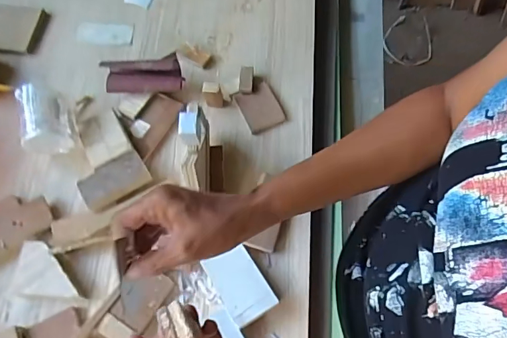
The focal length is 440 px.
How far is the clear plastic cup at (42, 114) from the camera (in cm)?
57.2
